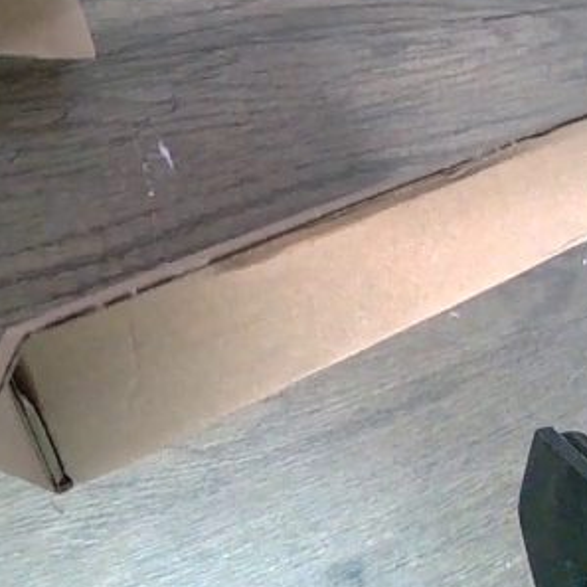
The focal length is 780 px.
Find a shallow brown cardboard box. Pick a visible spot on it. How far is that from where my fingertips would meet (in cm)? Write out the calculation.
Where the fingertips would meet: pixel (216, 480), depth ~ 9.5 cm
Shallow brown cardboard box: pixel (95, 384), depth ~ 14.4 cm
Forward = object depth - fingertip depth = 14.4 - 9.5 = 4.9 cm
Right of the fingertips ~ -2.2 cm
Down from the fingertips ~ 0.0 cm
Total distance = sqrt(forward**2 + right**2 + down**2) = sqrt(4.9**2 + (-2.2)**2 + 0.0**2) = 5.4 cm
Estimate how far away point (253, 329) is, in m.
0.158
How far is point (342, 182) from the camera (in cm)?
33.5
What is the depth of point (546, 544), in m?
0.089
